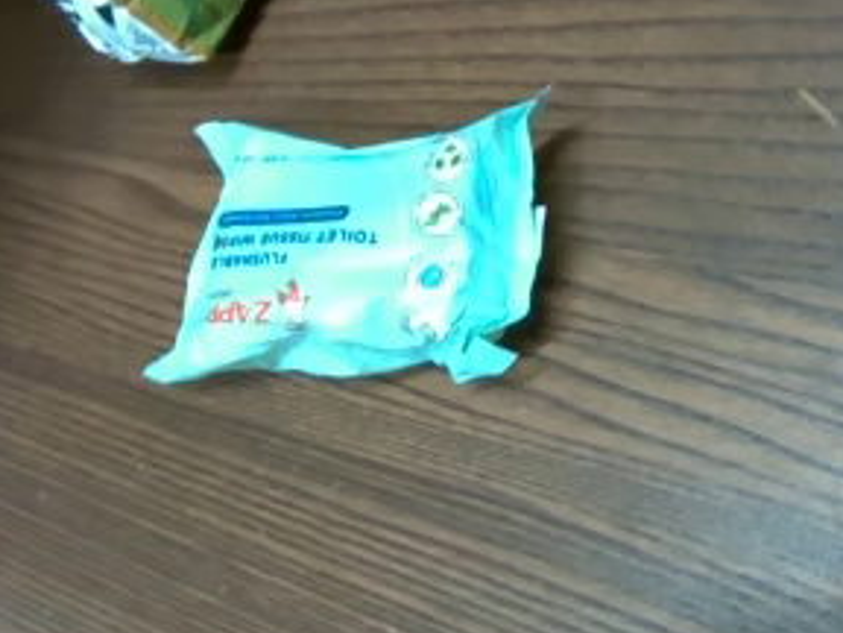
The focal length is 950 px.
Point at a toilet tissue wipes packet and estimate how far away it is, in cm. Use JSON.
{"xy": [370, 247], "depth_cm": 25.2}
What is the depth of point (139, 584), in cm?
30.3
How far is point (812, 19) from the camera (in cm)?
24.4
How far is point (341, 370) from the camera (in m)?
0.264
